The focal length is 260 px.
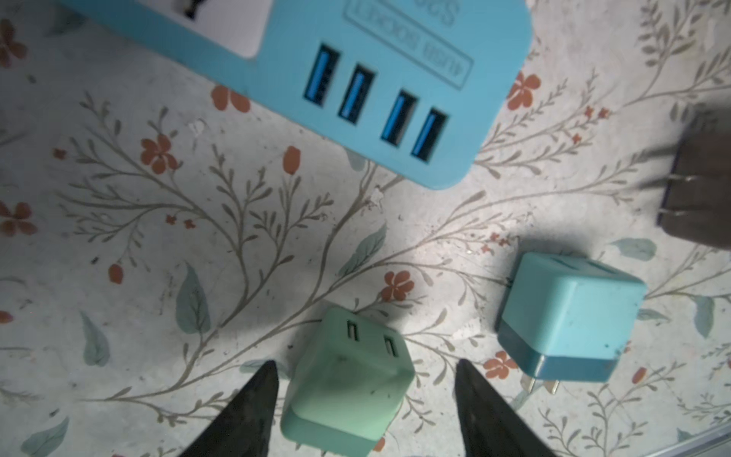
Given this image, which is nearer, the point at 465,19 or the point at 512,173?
the point at 465,19

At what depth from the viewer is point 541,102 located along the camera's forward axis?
0.100 meters

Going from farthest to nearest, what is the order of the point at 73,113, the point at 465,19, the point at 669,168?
1. the point at 669,168
2. the point at 73,113
3. the point at 465,19

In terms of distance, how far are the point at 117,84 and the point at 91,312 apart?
86 millimetres

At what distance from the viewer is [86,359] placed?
0.367ft

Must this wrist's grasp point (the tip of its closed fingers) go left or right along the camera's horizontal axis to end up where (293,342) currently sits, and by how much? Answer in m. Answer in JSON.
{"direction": "left", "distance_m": 0.033}

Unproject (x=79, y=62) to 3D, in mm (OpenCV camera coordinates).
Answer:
(-92, -50, 82)

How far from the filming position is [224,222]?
3.99 inches

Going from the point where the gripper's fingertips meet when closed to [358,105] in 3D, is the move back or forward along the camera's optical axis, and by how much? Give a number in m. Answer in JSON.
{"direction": "back", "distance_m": 0.025}

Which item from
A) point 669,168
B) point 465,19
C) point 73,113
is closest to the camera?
point 465,19

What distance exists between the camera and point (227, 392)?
0.407 feet

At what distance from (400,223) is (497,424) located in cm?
6.8

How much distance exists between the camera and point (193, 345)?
0.115 m

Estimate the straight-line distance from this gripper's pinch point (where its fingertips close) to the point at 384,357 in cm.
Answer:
1.1

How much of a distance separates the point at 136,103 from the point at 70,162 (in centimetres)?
3.1

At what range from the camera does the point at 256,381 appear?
0.272 ft

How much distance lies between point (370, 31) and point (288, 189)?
0.190 feet

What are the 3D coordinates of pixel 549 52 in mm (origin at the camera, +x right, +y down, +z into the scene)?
(68, -61, 95)

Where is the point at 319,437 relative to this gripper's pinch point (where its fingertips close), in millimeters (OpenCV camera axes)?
(-18, 28, 9)

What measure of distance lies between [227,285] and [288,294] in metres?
0.025

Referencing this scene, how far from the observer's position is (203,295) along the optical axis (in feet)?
0.357

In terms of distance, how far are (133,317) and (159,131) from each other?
0.075 metres

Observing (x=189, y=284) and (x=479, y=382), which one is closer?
(x=479, y=382)

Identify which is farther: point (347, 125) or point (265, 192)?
point (265, 192)

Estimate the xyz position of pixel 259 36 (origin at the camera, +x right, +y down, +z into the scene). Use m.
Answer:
(-0.025, -0.042, 0.060)

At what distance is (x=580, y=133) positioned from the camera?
0.105 meters

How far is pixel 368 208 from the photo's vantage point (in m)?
0.105
